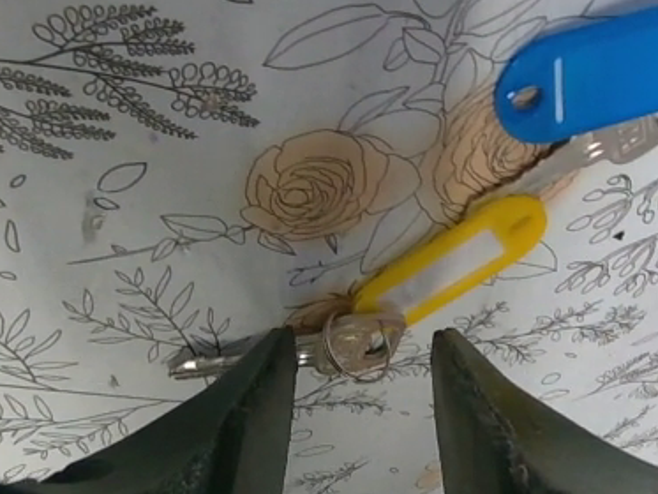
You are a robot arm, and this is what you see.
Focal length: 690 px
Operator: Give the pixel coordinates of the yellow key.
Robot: x=445, y=260
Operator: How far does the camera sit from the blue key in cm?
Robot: By my estimate, the blue key is 12.0 cm from the camera.
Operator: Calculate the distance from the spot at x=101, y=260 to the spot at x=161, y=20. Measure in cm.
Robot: Straight-line distance, the spot at x=101, y=260 to the spot at x=161, y=20: 4.7 cm.
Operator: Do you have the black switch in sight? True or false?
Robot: False.
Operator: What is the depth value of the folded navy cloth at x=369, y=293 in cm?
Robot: I can't see the folded navy cloth here.
